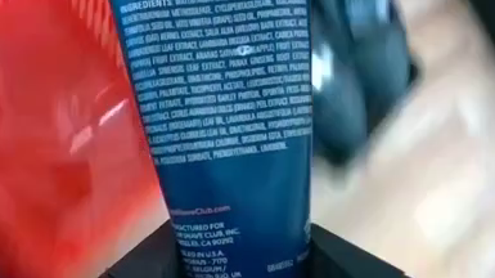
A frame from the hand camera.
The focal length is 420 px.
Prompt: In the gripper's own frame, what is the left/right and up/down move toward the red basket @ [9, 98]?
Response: Go 11.7 centimeters to the left and 1.3 centimeters up.

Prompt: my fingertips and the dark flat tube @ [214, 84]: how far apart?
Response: Around 4.9 centimeters to the dark flat tube @ [214, 84].

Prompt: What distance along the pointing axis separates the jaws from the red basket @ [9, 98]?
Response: It's 12.9 centimeters.

